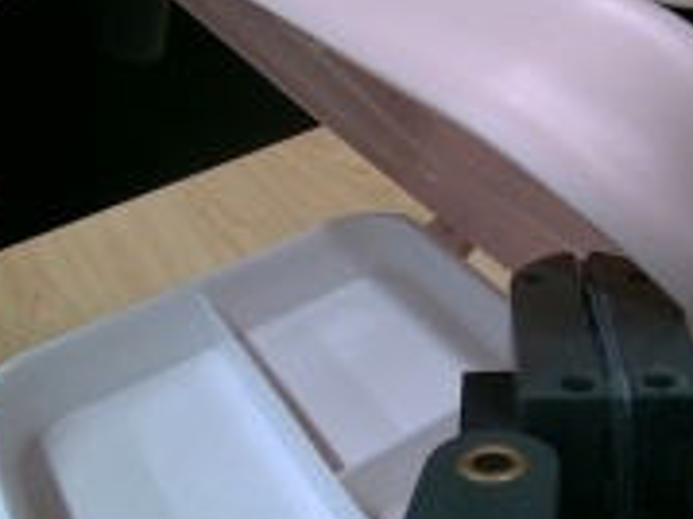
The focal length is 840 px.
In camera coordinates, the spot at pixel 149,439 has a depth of 287 mm.
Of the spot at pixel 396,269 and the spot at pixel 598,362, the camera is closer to the spot at pixel 598,362.
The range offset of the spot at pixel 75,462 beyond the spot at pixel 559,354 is 203 mm.
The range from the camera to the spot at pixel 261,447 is 272 mm.
